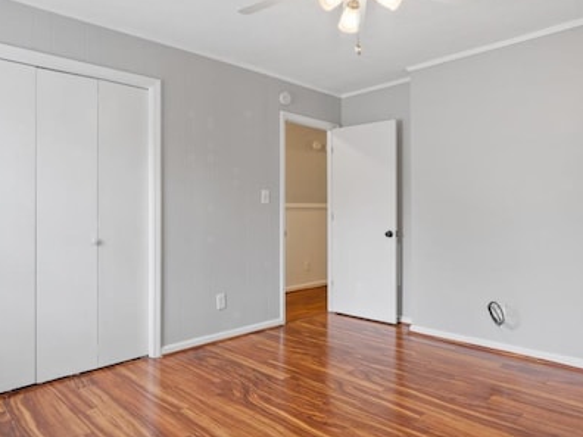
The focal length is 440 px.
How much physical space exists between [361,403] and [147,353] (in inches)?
66.6

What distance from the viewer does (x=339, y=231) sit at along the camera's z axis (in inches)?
182

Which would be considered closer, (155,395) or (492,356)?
(155,395)

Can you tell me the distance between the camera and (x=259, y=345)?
3602mm

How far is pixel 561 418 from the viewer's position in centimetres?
228

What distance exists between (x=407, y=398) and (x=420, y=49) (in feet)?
8.47

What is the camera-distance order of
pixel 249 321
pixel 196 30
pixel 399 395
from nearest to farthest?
pixel 399 395 → pixel 196 30 → pixel 249 321

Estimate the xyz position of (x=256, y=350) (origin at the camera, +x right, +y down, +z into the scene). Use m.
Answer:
(-0.27, 1.04, 3.45)

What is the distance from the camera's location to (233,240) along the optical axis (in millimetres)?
3812

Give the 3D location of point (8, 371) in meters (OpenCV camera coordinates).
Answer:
(-1.69, 0.91, 2.66)

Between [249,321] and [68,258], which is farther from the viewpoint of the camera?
[249,321]

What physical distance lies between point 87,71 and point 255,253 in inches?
77.7

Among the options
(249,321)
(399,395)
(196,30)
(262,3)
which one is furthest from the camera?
(249,321)

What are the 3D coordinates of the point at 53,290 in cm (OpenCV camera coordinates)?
(-152, 46, 284)

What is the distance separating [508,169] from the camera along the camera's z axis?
328cm

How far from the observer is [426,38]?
3.21 metres

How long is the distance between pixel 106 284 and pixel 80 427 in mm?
1035

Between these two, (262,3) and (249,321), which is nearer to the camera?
(262,3)

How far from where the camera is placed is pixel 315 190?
662cm

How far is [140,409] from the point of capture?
246cm

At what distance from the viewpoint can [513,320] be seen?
10.7ft

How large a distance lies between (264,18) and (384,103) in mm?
1900

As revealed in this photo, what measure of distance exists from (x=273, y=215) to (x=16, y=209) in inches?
82.2
